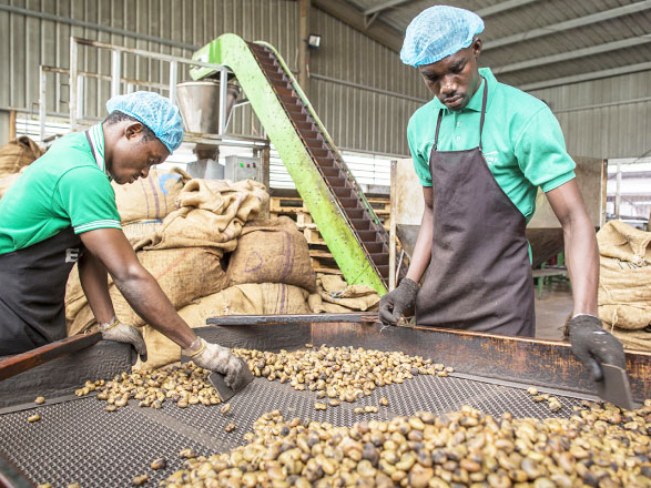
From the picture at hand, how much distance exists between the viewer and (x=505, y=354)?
4.84 ft

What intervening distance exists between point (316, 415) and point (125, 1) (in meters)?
10.2

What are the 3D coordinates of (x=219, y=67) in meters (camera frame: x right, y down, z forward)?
(-1.17, -1.95, 5.55)

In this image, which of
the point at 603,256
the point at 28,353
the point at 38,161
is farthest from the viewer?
the point at 603,256

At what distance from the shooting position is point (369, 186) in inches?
331

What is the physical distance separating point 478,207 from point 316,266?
3.76 meters

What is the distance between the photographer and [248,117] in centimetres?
1104

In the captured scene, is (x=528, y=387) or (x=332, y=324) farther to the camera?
(x=332, y=324)

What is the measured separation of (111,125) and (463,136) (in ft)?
3.84

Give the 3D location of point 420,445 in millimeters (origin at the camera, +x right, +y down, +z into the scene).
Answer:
(193, 406, 1007)

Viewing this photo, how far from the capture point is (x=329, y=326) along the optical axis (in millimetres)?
1942

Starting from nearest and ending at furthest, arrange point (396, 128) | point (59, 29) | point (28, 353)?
point (28, 353) < point (59, 29) < point (396, 128)

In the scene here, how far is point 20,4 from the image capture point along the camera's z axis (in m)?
8.59

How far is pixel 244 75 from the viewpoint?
17.6ft

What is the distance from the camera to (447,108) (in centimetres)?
173

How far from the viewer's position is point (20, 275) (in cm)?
166

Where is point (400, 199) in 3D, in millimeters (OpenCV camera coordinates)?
(628, -374, 4157)

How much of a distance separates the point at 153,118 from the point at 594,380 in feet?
4.91

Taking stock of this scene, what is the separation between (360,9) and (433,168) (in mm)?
11606

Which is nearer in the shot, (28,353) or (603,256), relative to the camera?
(28,353)

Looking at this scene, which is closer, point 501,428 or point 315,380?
point 501,428

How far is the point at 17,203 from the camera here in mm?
1587

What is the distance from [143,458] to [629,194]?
16.4 metres
